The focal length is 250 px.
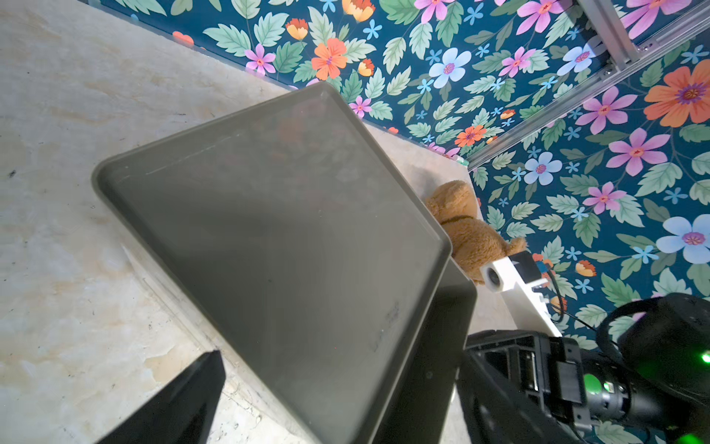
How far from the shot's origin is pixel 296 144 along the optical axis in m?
0.198

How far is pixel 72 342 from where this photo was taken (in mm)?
239

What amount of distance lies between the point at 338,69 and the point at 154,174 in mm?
496

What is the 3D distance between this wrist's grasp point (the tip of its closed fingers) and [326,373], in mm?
64

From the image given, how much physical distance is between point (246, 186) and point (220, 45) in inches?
17.69

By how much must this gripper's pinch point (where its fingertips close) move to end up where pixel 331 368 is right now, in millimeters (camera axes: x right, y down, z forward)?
(-7, 32, 56)

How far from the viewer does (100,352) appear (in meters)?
0.247

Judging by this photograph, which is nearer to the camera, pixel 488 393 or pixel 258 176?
pixel 488 393

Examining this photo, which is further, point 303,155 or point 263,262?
point 303,155

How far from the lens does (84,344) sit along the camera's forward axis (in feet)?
0.798

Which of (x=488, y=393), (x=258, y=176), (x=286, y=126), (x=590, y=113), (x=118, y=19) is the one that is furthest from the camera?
(x=590, y=113)

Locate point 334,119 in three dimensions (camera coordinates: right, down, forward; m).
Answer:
(-0.009, -0.091, 0.231)

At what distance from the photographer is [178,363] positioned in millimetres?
275

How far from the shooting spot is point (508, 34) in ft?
1.655

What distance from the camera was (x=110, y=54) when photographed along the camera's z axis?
0.356 m

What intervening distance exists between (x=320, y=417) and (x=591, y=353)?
0.262 meters

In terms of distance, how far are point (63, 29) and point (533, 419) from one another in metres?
0.592

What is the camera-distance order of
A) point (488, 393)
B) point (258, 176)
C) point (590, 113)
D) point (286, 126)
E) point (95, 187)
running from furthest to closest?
point (590, 113) > point (286, 126) > point (258, 176) > point (95, 187) > point (488, 393)

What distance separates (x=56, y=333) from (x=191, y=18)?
0.467m

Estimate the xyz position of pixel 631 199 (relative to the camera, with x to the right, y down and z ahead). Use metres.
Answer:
(0.648, -0.051, 0.553)

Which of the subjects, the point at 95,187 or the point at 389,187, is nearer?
the point at 95,187

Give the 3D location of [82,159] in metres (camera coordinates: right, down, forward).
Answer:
(-0.313, -0.072, 0.295)

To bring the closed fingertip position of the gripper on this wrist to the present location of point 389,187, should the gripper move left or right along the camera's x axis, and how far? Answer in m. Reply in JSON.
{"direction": "right", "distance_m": 0.044}

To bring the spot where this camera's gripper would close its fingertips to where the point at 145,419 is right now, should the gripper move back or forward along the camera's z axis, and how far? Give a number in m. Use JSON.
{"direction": "back", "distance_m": 0.035}

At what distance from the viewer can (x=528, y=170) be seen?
2.393 feet

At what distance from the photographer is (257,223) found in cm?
15.9

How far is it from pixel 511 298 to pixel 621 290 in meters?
0.533
